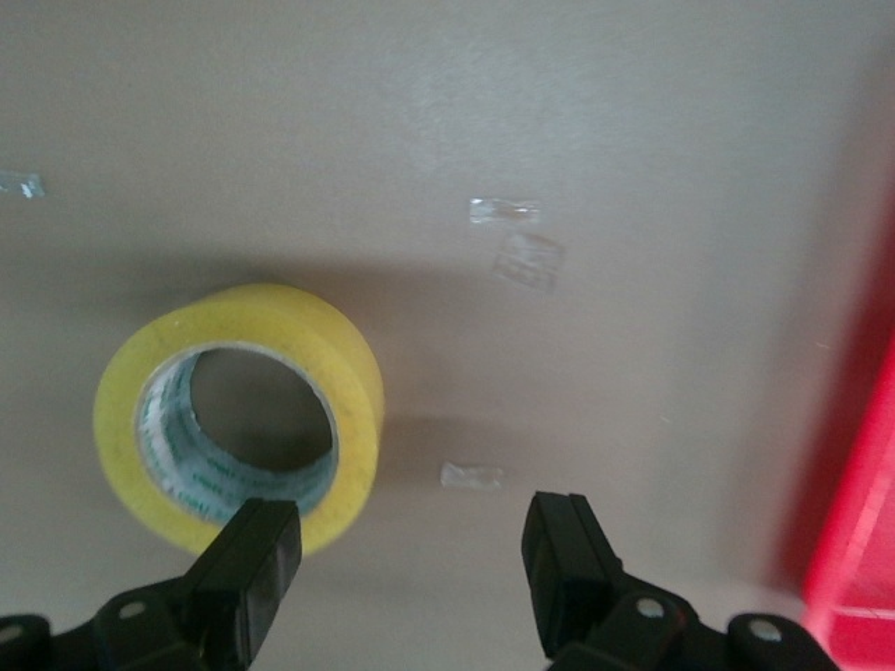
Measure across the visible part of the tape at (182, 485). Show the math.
True span ≈ 10.7 cm
Opposite edges: (94, 416), (380, 419)
Span in the image = √((380 − 94)² + (419 − 416)²) = 286 px
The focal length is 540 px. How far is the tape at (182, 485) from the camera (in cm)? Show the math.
Depth = focal length × true span / span in the image = 540 × 10.7 / 286 = 20.2 cm
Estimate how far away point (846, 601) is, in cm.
30.0
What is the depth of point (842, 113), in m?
0.238
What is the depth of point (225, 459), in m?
0.256
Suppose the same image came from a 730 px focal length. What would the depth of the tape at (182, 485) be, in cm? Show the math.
Depth = focal length × true span / span in the image = 730 × 10.7 / 286 = 27.3 cm
